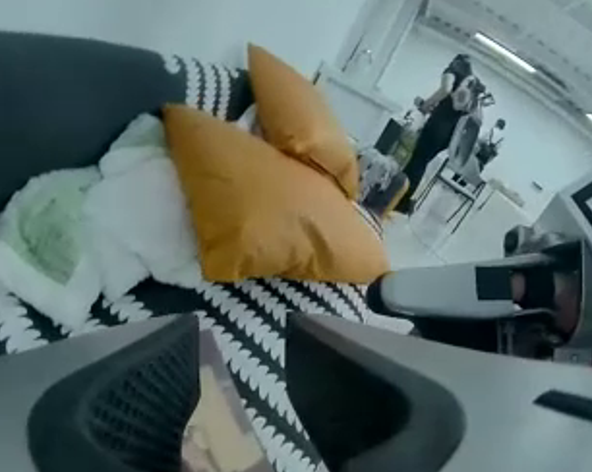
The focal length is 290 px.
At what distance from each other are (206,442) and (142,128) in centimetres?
49.6

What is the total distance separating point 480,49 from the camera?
4499mm

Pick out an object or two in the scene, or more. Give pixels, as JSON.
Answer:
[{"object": "book", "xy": [225, 467]}]

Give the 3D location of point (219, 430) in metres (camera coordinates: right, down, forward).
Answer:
(-0.082, 0.239, 0.328)

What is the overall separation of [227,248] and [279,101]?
50.9cm

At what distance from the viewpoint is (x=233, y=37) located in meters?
0.702

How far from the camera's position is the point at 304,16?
3.252ft

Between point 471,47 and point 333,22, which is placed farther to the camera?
point 471,47

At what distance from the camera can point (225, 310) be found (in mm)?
470

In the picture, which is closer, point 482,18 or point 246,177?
point 246,177

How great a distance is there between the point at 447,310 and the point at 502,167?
259.87 inches

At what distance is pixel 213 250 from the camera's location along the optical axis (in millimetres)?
356

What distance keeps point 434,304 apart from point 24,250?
1.506 ft

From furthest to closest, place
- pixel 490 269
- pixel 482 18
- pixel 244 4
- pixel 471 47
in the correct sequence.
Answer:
1. pixel 471 47
2. pixel 482 18
3. pixel 244 4
4. pixel 490 269

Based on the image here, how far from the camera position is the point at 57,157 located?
0.348 meters

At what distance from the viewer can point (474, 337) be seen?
0.175 metres

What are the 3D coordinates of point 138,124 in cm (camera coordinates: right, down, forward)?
(-28.5, -19.6, 45.3)

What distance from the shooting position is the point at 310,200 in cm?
54.6
